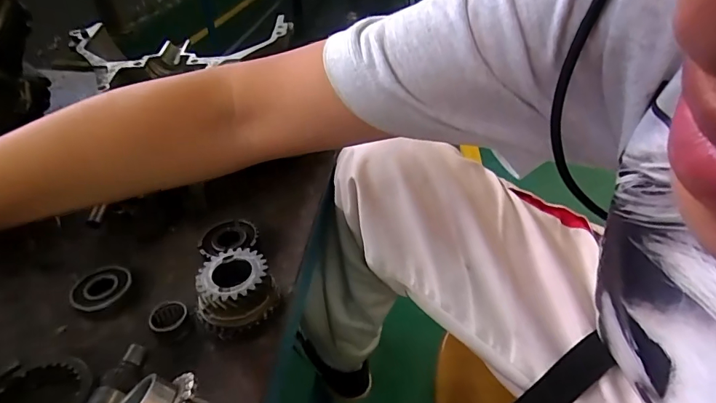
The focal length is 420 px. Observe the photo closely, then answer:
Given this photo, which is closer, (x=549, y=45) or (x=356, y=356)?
(x=549, y=45)

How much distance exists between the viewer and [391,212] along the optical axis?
44.3cm

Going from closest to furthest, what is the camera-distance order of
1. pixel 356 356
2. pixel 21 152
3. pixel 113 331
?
1. pixel 21 152
2. pixel 113 331
3. pixel 356 356

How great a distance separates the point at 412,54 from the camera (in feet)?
0.75

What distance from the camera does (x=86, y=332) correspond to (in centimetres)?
34.9

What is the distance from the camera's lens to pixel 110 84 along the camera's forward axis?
1.610 ft

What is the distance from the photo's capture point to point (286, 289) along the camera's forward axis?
37.7cm

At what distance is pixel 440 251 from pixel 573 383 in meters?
0.17

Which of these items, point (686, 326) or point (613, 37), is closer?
point (613, 37)

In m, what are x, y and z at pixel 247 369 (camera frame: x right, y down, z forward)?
(-0.082, 0.125, 0.313)

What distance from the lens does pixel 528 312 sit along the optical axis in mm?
413

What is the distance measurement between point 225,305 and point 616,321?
0.27 m

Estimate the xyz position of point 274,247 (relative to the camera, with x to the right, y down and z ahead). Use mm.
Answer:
(-82, 46, 417)

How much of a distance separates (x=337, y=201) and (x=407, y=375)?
60.2 cm

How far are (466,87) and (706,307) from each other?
16.2 cm

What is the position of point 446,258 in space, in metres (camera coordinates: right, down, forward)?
(0.091, 0.059, 0.433)

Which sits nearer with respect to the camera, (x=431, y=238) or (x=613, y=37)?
(x=613, y=37)

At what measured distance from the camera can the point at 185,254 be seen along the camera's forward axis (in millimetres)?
419

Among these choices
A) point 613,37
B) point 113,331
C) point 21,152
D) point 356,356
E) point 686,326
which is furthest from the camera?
point 356,356

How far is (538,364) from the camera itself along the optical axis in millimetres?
401

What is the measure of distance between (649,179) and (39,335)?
0.45 metres

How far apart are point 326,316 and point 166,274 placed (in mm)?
277

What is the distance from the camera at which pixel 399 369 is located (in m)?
0.93
